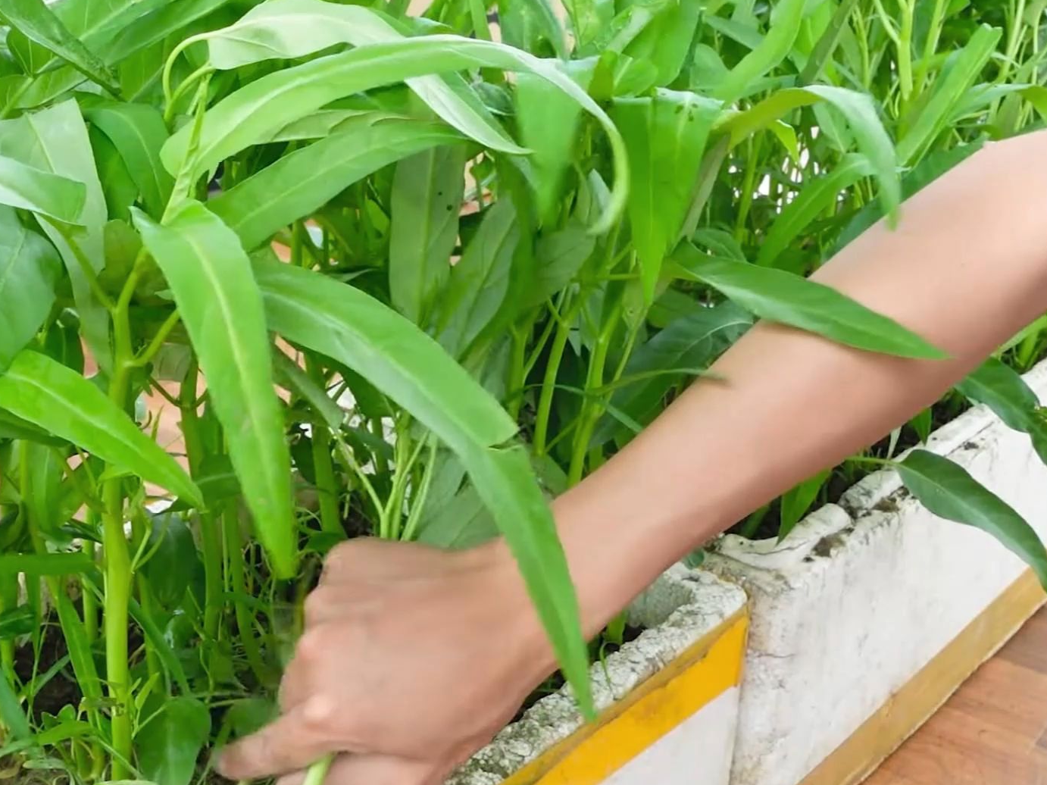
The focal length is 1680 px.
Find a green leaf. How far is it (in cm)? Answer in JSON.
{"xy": [357, 76], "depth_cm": 59.8}
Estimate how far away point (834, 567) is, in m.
1.019
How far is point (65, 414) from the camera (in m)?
0.602
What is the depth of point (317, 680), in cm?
71.6
